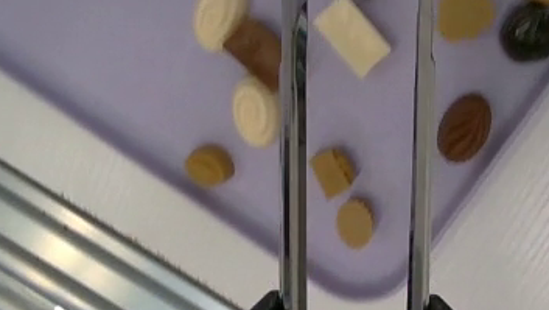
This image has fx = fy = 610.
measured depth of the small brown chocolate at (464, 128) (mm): 296
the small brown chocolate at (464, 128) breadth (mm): 25
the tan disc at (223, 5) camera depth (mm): 301
